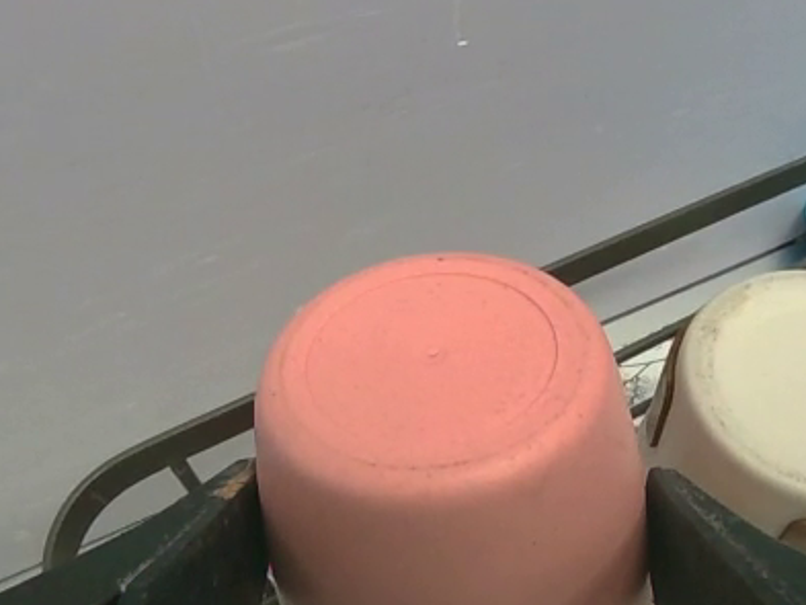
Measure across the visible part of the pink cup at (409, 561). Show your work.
Physical span ≈ 5.8 cm
Edges: (279, 585), (642, 520)
Apparent span = √((642 - 279)² + (585 - 520)²) = 369 px
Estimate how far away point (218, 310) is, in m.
0.236
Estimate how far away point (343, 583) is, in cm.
11.2
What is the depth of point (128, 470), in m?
0.153
